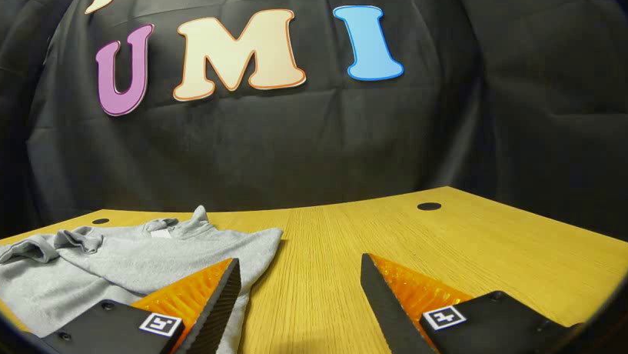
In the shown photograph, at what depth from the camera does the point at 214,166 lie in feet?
2.121

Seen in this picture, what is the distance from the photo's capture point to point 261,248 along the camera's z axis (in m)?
0.368

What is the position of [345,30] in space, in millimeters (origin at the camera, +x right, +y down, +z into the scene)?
(100, -478, 598)

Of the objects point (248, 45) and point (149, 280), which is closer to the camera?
point (149, 280)

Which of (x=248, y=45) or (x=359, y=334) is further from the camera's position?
(x=248, y=45)

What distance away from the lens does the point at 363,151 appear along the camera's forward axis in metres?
0.654

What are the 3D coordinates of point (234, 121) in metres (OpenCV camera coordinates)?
(-0.215, -0.168, 0.626)

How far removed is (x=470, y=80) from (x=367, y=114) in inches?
16.19

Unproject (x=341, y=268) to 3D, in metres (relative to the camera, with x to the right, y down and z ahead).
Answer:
(0.038, 0.142, 0.314)

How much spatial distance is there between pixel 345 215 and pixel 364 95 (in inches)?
14.29

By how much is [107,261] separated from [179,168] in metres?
0.423

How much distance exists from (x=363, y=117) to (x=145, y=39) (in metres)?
0.762

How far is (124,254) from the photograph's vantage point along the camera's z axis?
309 mm

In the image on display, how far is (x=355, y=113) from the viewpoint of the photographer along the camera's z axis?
0.637 metres

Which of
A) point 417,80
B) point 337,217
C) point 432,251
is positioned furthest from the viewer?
point 417,80

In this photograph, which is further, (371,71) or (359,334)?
(371,71)

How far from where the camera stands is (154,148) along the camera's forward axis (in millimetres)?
626

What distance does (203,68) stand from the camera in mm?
590

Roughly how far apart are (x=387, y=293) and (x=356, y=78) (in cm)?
63.9

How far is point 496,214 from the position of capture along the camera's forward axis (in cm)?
38.7

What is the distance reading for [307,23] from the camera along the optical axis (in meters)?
0.590

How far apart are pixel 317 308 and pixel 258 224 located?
0.333 m

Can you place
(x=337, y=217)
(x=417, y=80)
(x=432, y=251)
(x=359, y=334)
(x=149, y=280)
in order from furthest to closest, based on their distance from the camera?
1. (x=417, y=80)
2. (x=337, y=217)
3. (x=432, y=251)
4. (x=149, y=280)
5. (x=359, y=334)
